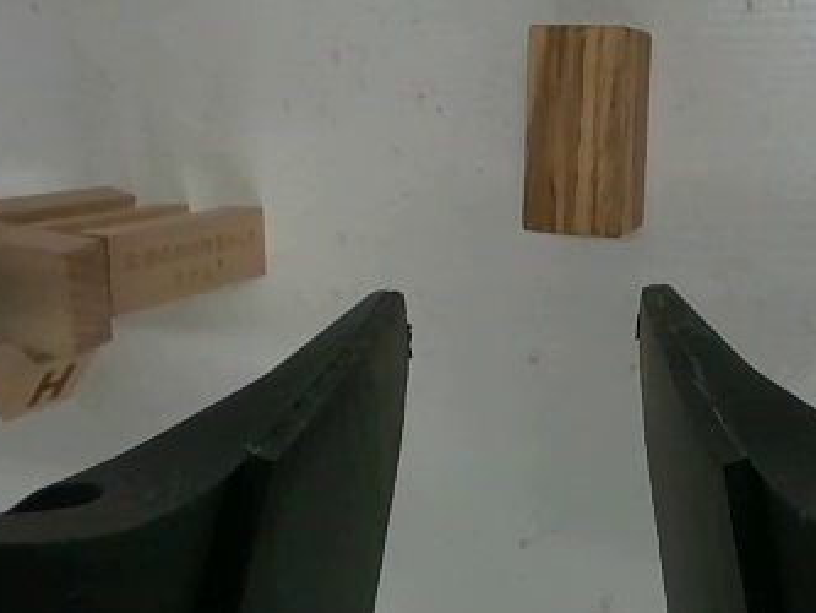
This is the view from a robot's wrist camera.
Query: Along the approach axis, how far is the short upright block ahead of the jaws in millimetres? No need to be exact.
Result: 107mm
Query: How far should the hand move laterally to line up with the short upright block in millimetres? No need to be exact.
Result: right: 14mm
